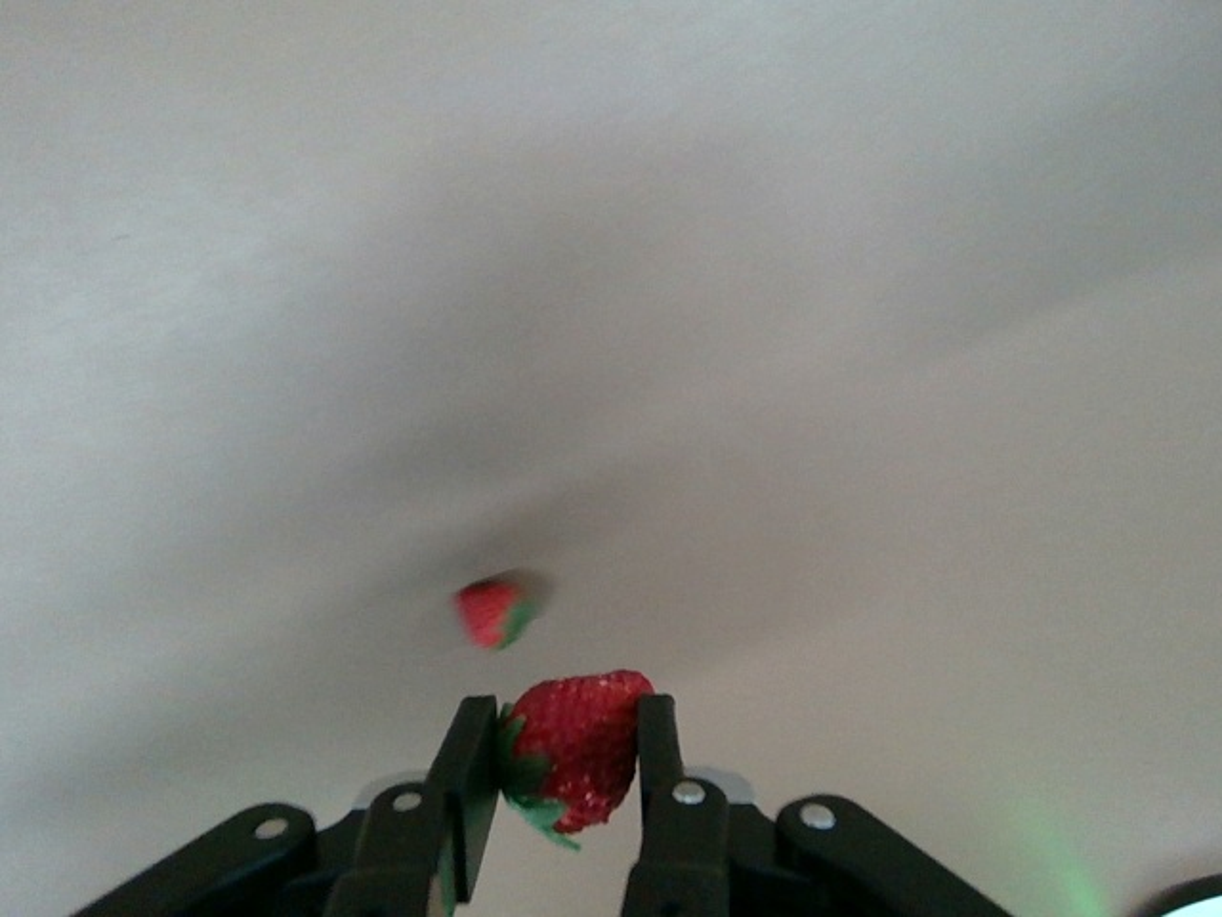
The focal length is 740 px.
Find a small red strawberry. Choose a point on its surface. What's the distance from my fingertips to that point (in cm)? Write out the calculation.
Where the fingertips would meet: at (567, 730), depth ~ 16.4 cm
Small red strawberry: at (493, 606), depth ~ 35.8 cm
Forward = object depth - fingertip depth = 35.8 - 16.4 = 19.4 cm
Right of the fingertips ~ -4.8 cm
Down from the fingertips ~ 1.0 cm
Distance = sqrt(forward**2 + right**2 + down**2) = sqrt(19.4**2 + (-4.8)**2 + 1.0**2) = 20.0 cm
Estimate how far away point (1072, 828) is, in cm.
44.7
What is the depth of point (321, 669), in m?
0.404
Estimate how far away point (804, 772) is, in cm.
43.0
